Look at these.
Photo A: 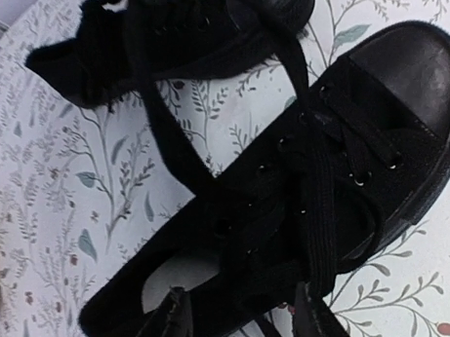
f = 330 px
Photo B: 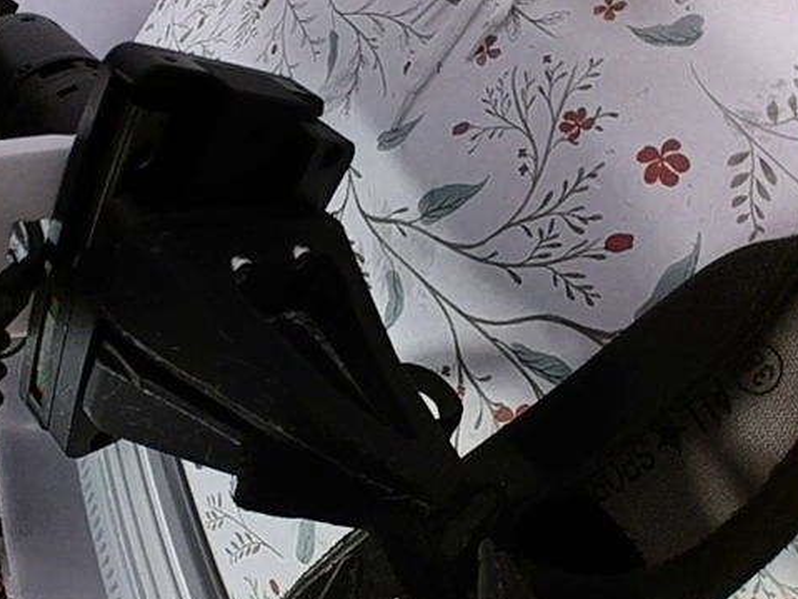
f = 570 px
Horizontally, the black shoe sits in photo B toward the right.
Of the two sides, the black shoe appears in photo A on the right.
